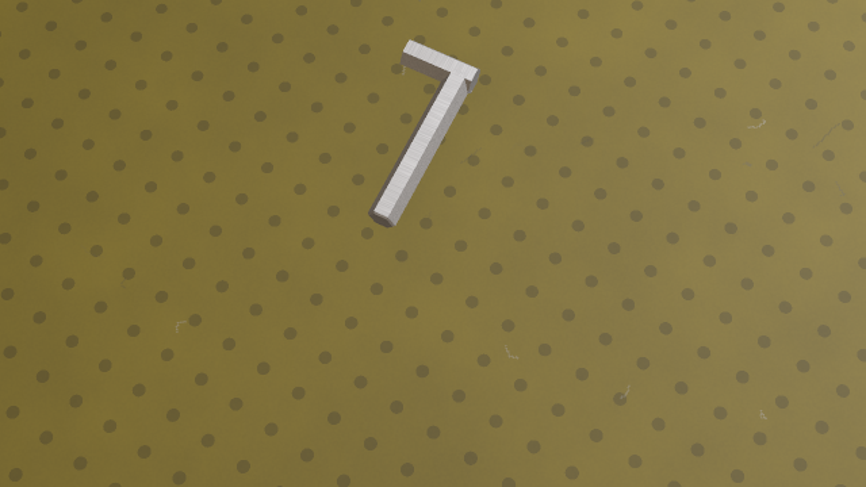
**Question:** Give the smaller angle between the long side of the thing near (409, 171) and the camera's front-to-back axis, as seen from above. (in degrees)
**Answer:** 28 degrees

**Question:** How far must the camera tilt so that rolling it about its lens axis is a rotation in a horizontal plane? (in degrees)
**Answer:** 21 degrees

